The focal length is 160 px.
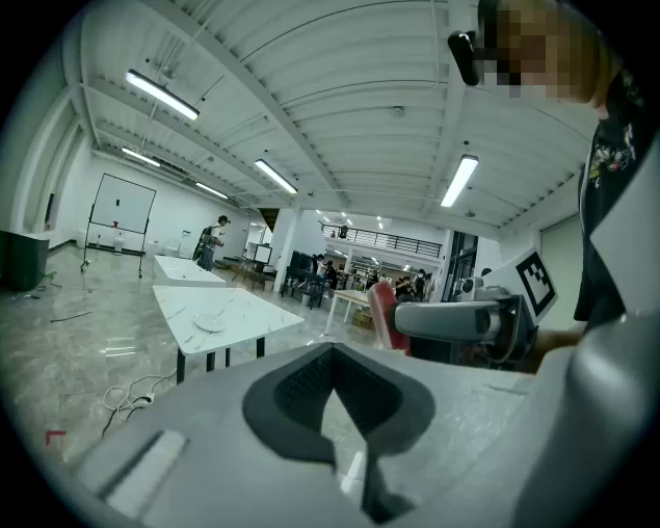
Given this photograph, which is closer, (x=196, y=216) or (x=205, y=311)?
(x=205, y=311)

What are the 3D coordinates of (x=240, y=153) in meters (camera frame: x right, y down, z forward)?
(-1.864, -2.313, 2.613)

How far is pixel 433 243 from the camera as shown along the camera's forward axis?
5.340 metres

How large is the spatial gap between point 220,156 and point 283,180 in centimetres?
148.9

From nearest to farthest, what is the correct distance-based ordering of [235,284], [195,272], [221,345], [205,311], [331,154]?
[221,345]
[205,311]
[195,272]
[331,154]
[235,284]

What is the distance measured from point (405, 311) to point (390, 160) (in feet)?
8.914

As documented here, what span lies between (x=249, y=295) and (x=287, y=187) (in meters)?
2.838

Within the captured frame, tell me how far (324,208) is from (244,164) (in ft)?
7.491

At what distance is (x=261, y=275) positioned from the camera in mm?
4641

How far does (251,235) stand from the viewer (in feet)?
16.854

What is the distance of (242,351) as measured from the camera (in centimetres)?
143.7

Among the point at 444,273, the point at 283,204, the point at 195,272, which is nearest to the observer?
the point at 195,272

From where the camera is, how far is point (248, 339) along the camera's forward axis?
579mm

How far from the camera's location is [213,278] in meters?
1.953

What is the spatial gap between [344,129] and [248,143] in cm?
183.6

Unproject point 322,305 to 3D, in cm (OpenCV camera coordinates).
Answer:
(-20.4, 115.4, 430.9)

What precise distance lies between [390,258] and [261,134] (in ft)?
17.136

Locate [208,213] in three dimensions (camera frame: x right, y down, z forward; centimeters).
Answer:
(-420.2, -174.8, 450.1)

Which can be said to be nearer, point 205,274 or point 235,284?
point 205,274

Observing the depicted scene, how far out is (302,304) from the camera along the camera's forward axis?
3867 mm

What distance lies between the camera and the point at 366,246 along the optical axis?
17.621 feet

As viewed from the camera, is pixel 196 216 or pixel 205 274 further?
pixel 196 216

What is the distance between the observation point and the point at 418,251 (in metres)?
5.390
